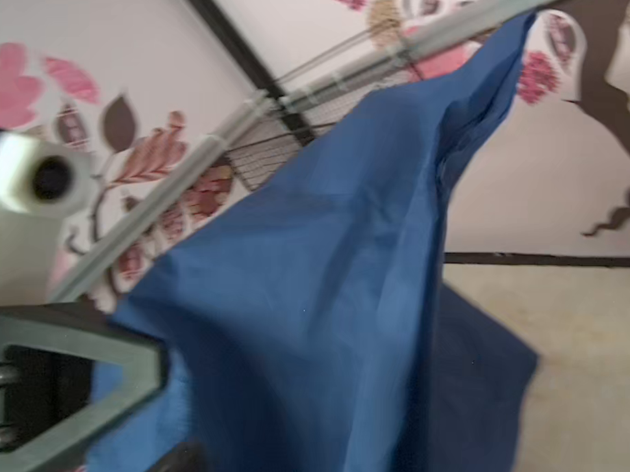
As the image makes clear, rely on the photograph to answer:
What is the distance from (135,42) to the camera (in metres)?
0.81

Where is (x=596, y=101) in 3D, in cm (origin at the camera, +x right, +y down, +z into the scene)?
(36.3, -16.3, 52.2)

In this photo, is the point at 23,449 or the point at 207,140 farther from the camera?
the point at 207,140

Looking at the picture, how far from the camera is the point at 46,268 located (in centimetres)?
25.8

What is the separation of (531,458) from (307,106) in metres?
0.65

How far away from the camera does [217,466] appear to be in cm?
19.2

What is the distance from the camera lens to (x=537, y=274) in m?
0.73

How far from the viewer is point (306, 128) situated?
92.9 cm

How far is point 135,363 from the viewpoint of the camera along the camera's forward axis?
20.2cm

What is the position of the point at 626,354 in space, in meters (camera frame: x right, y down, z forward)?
(0.400, 0.145, 0.532)

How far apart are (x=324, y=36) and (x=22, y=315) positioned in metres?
0.63

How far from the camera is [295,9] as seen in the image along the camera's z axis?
2.426 feet

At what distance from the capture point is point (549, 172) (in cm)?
64.8

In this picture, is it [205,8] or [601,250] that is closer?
[601,250]

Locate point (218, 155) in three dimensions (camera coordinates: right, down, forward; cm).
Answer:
(-15.6, -13.3, 84.5)

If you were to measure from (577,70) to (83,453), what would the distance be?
579mm

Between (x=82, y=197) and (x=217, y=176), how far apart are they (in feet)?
2.05

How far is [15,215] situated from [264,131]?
0.69 meters

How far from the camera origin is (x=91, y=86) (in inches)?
30.83

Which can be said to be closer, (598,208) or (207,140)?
(598,208)

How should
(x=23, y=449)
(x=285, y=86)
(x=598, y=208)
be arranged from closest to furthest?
(x=23, y=449), (x=598, y=208), (x=285, y=86)

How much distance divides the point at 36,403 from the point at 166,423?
6.0cm

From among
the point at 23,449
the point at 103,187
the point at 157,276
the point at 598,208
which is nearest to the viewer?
the point at 23,449
